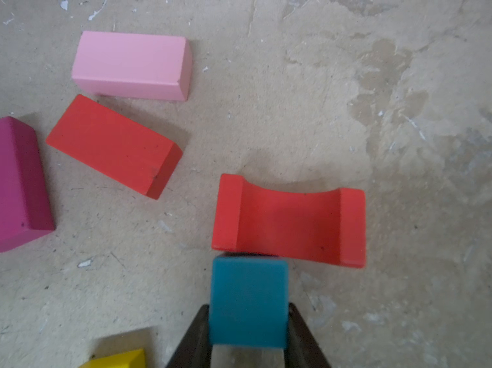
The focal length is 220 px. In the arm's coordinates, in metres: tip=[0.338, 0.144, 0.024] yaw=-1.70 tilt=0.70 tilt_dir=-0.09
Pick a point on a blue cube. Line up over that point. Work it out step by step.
Blue cube: pixel (249, 301)
Where the gripper would land: (243, 317)
Offset right in the image: about 0.003 m
Offset up in the image: about 0.009 m
Image right, in the arm's axes = (cos(yaw), sin(yaw)) = (cos(-1.70), sin(-1.70)) = (-0.129, -0.992)
Image up, in the arm's axes = (-sin(yaw), cos(yaw)) = (0.992, -0.129)
Move = offset right * image right + offset up * image up = 0.003 * (-0.129, -0.992) + 0.009 * (0.992, -0.129) = (0.009, -0.004) m
Target = tip + move = (0.338, 0.144) + (0.009, -0.004) = (0.347, 0.140) m
Length of the move = sqrt(0.009^2 + (-0.004)^2) = 0.010 m
Lined up before moving (within 0.02 m)? 0.010 < 0.02, so yes
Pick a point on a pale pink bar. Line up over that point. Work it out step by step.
Pale pink bar: pixel (124, 65)
Where the gripper would land: (243, 317)
Offset right in the image: about -0.064 m
Offset up in the image: about 0.119 m
Image right, in the arm's axes = (cos(yaw), sin(yaw)) = (cos(-1.70), sin(-1.70)) = (-0.129, -0.992)
Image up, in the arm's axes = (-sin(yaw), cos(yaw)) = (0.992, -0.129)
Move = offset right * image right + offset up * image up = -0.064 * (-0.129, -0.992) + 0.119 * (0.992, -0.129) = (0.126, 0.048) m
Target = tip + move = (0.338, 0.144) + (0.126, 0.048) = (0.464, 0.192) m
Length of the move = sqrt(0.126^2 + 0.048^2) = 0.135 m
Lined up before moving (within 0.02 m)? 0.135 >= 0.02, so no
